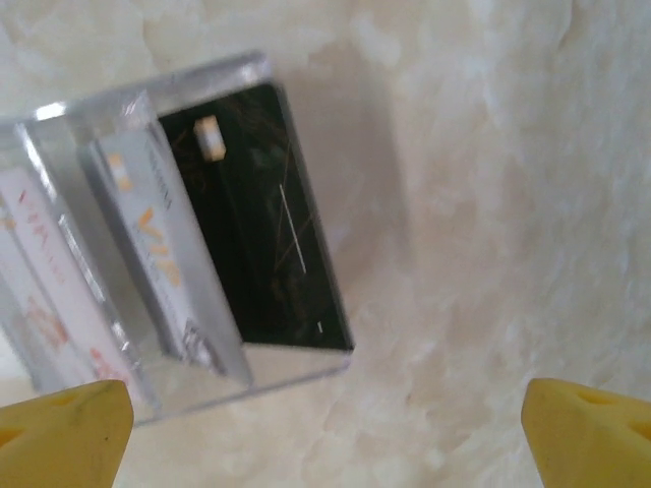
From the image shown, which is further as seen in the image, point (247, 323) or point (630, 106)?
point (630, 106)

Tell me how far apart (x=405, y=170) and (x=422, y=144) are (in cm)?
1.5

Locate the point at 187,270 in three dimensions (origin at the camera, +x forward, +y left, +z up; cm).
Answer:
(12.4, 4.3, -0.7)

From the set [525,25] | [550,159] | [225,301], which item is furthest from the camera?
[550,159]

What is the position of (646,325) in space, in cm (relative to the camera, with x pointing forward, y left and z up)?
(27.1, -21.9, -5.3)

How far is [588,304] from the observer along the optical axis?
25.0cm

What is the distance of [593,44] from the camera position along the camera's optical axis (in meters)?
0.202

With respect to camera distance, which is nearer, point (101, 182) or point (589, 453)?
point (589, 453)

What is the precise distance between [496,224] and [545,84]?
2.91 inches

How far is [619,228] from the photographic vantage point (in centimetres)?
24.0

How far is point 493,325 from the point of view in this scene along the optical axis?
23.3cm

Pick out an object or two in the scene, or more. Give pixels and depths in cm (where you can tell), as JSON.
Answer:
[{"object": "clear tray", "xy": [192, 75]}, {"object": "cards", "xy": [153, 238], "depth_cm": 12.8}]

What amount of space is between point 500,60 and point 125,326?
211 millimetres

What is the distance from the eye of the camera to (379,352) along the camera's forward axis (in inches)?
8.52

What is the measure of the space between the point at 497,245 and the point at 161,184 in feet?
0.583

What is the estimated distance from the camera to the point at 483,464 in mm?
262

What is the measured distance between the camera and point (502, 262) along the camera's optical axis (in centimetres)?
22.3

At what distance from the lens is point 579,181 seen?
0.223 meters
